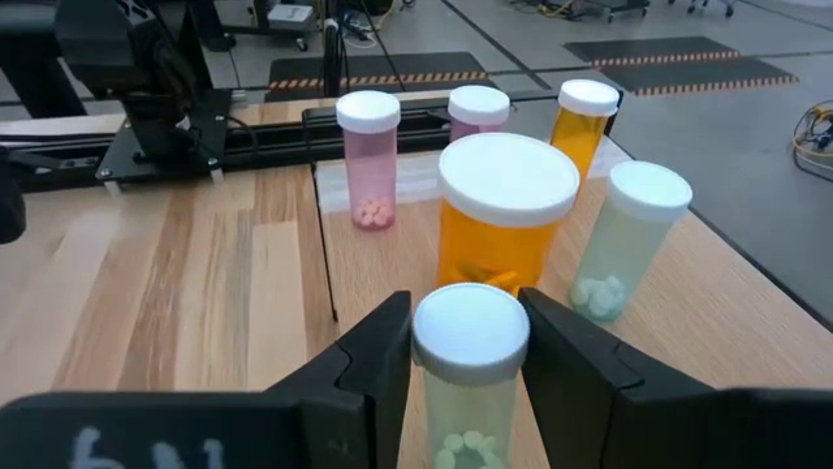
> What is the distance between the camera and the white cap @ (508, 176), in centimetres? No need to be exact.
It's roughly 13 cm from the lens.
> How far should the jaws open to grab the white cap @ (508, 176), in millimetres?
About 44 mm.
